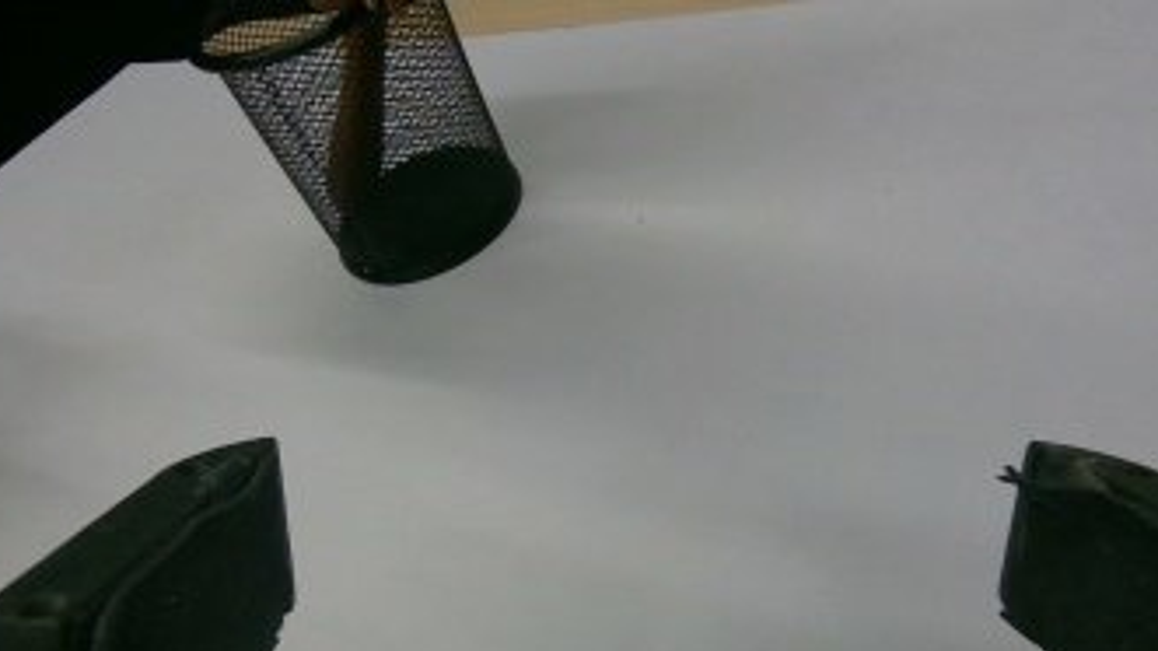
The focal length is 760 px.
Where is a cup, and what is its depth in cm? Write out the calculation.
Pixel: (379, 148)
Edge pixels: (287, 175), (461, 46)
Apparent size = √((461 − 287)² + (175 − 46)²) = 217 px
True size ≈ 7.7 cm
Depth = focal length × true size ÷ apparent size = 760 × 7.7 ÷ 217 = 27.0 cm
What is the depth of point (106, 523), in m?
0.067
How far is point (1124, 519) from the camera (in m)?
0.071
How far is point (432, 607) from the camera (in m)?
0.205
